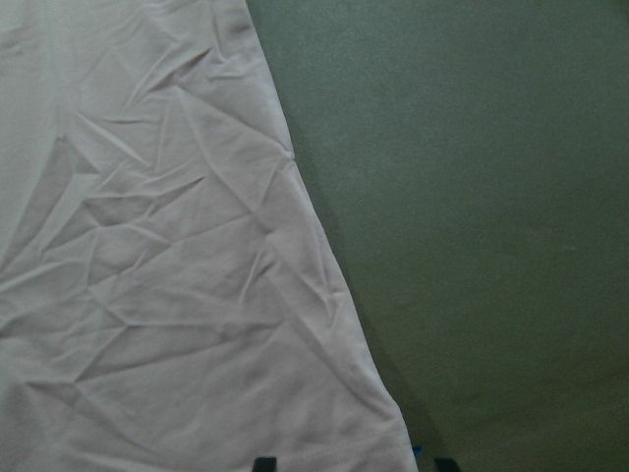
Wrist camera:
[request] I'd like the distance from the camera to point (590, 444). Roughly is fine.
[reply] Roughly 17 cm.
[request] From the camera, how far is point (99, 25)? Roughly is fine.
[reply] Roughly 26 cm.
[request] Is the camera more than 40 cm away from point (490, 67)? Return a boolean.
[reply] False
